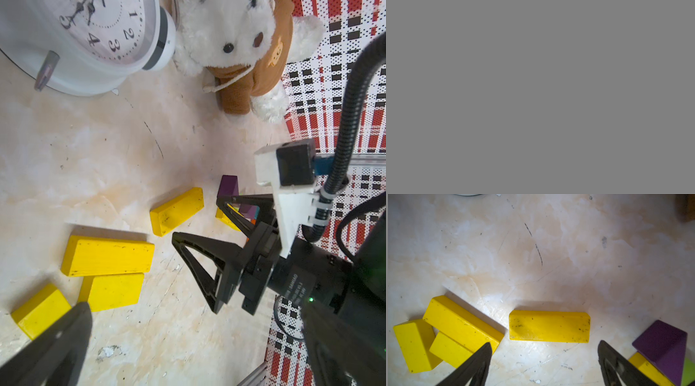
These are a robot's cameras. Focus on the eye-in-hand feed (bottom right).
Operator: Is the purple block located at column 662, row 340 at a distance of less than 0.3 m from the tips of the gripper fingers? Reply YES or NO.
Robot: YES
